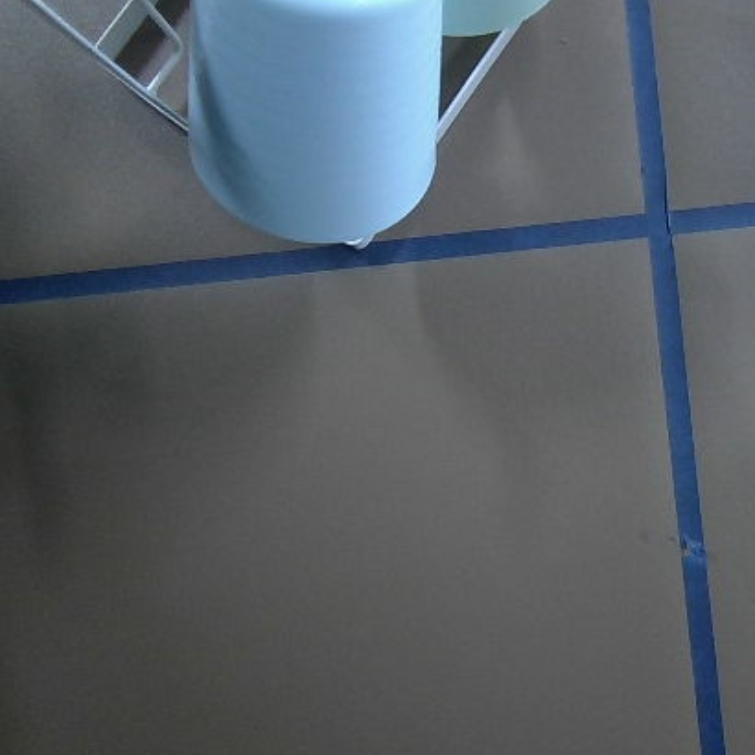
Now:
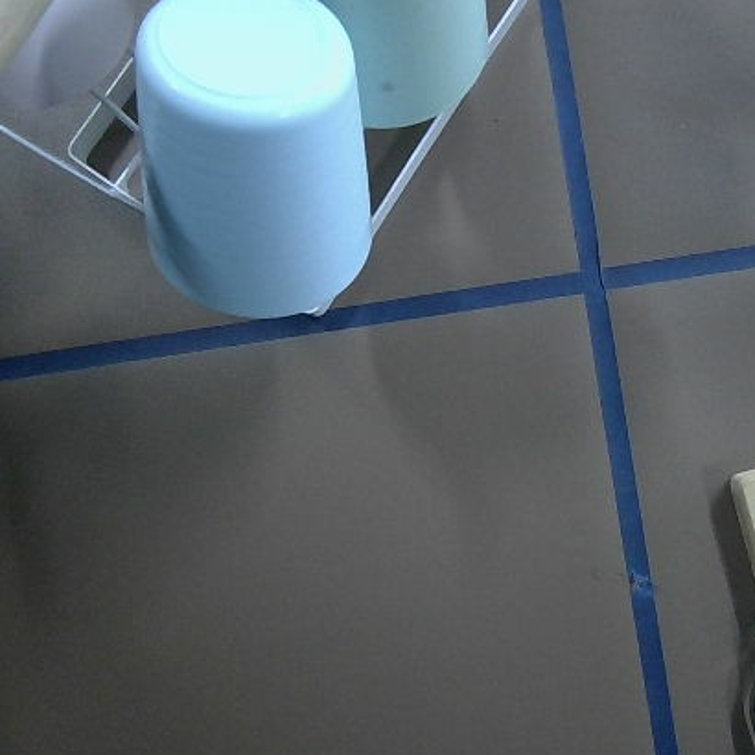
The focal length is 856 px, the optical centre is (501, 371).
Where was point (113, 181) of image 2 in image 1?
[144, 85]
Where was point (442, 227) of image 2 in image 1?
[498, 157]
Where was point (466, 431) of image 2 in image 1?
[515, 380]
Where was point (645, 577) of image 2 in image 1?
[698, 543]
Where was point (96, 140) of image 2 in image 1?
[126, 40]
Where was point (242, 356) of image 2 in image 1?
[275, 288]
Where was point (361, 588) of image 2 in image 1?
[396, 542]
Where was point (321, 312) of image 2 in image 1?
[363, 244]
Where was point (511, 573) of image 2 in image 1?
[556, 533]
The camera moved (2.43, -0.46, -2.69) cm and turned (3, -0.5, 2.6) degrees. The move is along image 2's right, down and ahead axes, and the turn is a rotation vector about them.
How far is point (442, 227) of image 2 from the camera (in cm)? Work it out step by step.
In image 1: (498, 157)
Lens distortion: small
Without the rotation = (498, 157) rotated by (-3, 0.5, -2.6) degrees = (497, 204)
Shift in x = 497 - 442 = 55 px
Pixels from centre = 497 - 501 = -4 px
Depth = (focal length × move right - pixels from centre × move ahead) / shift = (856 × 2.43 - (-4) × (-2.69)) / 55 = (2080.08 - 10.76) / 55 = 2069.32 / 55 = 37.6 cm
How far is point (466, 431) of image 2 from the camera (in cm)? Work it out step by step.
In image 1: (515, 380)
Lens distortion: small
Without the rotation = (515, 380) rotated by (-3, 0.5, -2.6) degrees = (524, 424)
Shift in x = 524 - 466 = 58 px
Pixels from centre = 524 - 501 = 23 px
Depth = (focal length × move right - pixels from centre × move ahead) / shift = (856 × 2.43 - 23 × (-2.69)) / 58 = (2080.08 - (-61.87)) / 58 = 2141.95 / 58 = 36.9 cm
